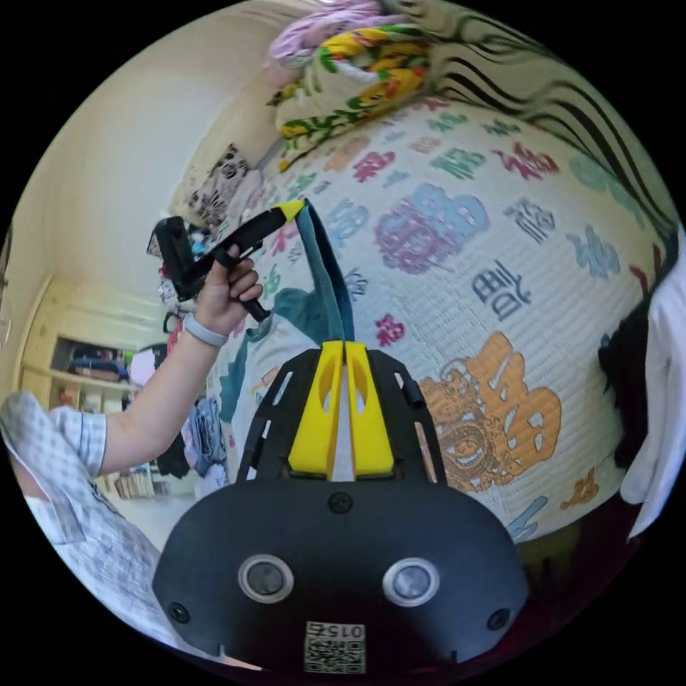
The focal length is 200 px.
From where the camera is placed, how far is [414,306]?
0.276 meters

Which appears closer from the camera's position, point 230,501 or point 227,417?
point 230,501

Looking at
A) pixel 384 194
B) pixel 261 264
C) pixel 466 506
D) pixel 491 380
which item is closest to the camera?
pixel 466 506

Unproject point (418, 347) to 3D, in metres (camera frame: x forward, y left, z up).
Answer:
(0.265, -0.101, 0.002)

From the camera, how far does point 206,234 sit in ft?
4.709

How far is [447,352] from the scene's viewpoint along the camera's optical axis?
0.239 meters

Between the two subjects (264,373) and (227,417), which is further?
(227,417)

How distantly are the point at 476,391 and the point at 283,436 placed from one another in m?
0.230

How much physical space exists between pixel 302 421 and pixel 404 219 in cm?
36.6

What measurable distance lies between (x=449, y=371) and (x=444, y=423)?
67 mm

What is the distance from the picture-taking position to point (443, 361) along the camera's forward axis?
241 mm

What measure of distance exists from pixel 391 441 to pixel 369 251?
349 mm

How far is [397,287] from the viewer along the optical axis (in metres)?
0.298

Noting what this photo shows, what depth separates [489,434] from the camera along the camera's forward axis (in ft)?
0.622

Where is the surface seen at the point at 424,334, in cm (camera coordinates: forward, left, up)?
(26.2, -10.8, 2.0)

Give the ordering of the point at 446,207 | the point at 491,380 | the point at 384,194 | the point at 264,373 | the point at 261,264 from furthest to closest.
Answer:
the point at 261,264 → the point at 264,373 → the point at 384,194 → the point at 446,207 → the point at 491,380

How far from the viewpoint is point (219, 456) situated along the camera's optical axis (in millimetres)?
662

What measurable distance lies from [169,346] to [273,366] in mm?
1836

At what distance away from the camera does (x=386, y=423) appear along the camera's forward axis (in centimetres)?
7.3

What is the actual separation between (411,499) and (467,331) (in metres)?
0.234

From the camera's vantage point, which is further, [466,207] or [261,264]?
[261,264]

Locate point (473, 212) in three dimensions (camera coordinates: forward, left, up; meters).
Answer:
(0.227, -0.195, 0.207)

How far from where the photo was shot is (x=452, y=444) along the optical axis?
0.216 metres
